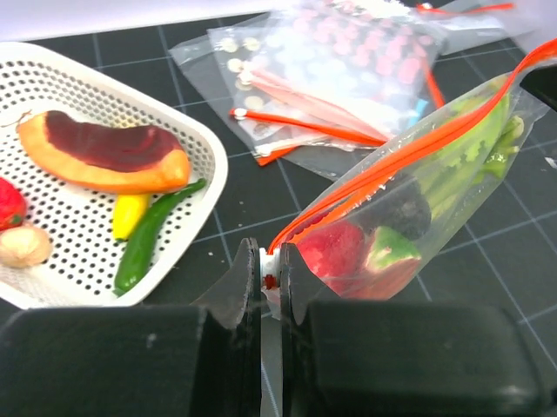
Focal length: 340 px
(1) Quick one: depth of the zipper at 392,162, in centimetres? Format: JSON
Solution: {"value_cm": 17.3}
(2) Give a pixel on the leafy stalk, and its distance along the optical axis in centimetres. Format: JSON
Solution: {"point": [470, 148], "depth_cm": 20.9}
